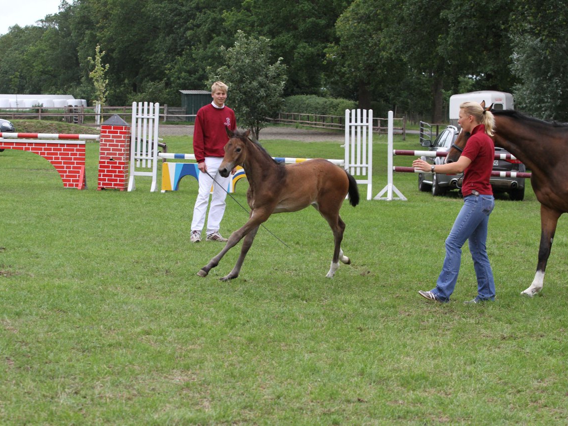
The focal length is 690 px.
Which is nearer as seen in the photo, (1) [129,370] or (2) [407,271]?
(1) [129,370]

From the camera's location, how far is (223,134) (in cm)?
1022

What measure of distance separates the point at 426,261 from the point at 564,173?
2.40 m

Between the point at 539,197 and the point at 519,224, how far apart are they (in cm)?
525

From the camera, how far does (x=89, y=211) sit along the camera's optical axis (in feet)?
42.9

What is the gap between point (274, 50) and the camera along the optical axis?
54.6m

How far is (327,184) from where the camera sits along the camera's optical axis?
8.38 meters

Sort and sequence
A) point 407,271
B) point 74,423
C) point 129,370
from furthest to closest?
point 407,271 → point 129,370 → point 74,423

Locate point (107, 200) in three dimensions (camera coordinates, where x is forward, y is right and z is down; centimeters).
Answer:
(1470, -377, -26)

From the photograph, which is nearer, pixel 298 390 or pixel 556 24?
pixel 298 390

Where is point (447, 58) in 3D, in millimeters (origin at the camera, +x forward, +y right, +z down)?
(25498, 6103, -5777)

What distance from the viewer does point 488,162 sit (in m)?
6.94

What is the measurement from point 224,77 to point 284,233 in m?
20.2

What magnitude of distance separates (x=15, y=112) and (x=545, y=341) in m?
57.1

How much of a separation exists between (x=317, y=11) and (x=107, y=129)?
41296 millimetres

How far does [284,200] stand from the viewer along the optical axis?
816cm

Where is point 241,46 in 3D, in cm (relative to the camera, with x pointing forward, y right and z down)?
(3026, -189, -733)

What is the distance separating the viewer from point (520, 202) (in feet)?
54.2

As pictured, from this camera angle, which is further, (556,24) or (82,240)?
(556,24)

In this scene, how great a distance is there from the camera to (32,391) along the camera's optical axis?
4527mm

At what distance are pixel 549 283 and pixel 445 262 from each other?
1.97m

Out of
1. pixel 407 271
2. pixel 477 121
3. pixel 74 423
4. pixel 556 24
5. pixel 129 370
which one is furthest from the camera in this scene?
pixel 556 24

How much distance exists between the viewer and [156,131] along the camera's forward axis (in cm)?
1711
